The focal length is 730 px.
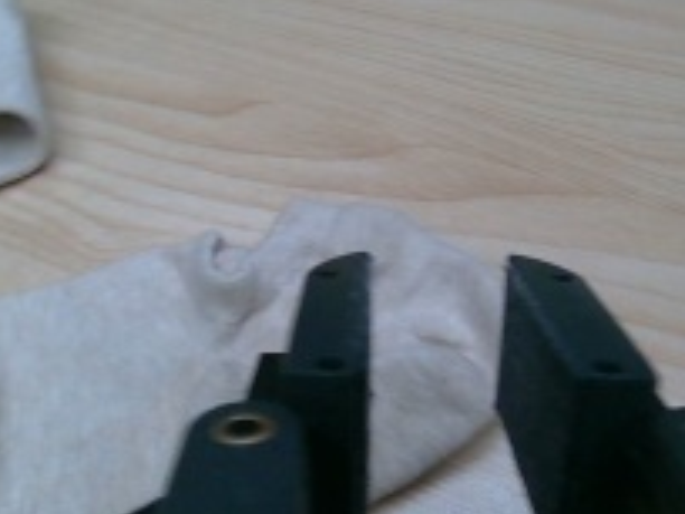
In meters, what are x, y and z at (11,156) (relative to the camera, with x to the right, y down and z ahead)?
(-0.095, -0.029, 0.217)

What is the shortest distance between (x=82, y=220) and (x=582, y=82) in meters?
0.165

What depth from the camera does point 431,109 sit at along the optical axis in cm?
23.6

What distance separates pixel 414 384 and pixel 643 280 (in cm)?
6.9

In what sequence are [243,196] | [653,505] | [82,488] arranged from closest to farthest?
[653,505], [82,488], [243,196]

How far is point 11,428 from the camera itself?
163mm

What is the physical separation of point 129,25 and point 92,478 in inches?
7.00

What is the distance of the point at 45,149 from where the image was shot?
0.719ft

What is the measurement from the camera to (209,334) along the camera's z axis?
0.179m

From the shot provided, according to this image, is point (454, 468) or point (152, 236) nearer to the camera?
point (454, 468)

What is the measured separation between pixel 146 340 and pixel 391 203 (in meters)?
0.076

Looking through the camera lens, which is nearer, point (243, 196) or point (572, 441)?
point (572, 441)

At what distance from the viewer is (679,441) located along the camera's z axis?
0.220 ft

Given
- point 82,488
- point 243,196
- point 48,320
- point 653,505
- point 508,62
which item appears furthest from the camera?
point 508,62

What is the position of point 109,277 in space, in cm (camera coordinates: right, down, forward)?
(-6.0, 0.5, 19.1)

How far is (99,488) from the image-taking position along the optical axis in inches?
6.01

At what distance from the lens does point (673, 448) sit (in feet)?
0.218

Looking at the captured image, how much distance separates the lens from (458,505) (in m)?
0.148

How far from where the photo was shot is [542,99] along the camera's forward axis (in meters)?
0.238

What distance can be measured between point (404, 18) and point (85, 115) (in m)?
0.118

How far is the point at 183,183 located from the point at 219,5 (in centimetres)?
9.9

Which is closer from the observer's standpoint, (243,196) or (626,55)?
(243,196)

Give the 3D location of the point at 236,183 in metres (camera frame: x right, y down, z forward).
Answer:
(-0.030, -0.021, 0.214)
